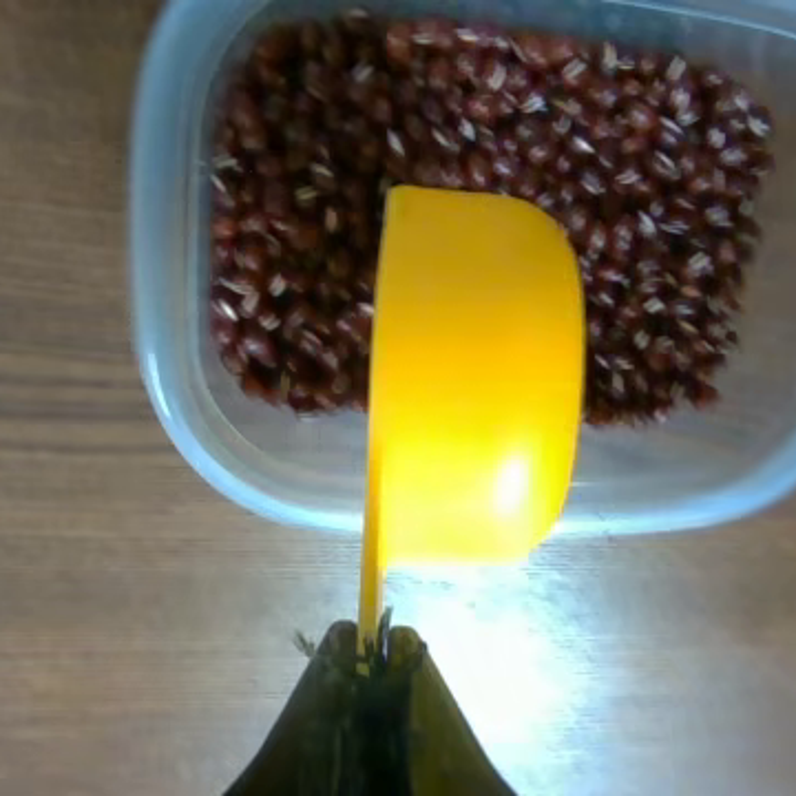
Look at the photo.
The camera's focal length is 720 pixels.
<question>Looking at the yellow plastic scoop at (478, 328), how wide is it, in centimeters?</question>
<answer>3.2 centimeters.</answer>
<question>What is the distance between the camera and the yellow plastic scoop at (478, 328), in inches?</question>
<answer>4.1 inches.</answer>
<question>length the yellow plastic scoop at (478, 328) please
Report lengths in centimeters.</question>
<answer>5.9 centimeters.</answer>
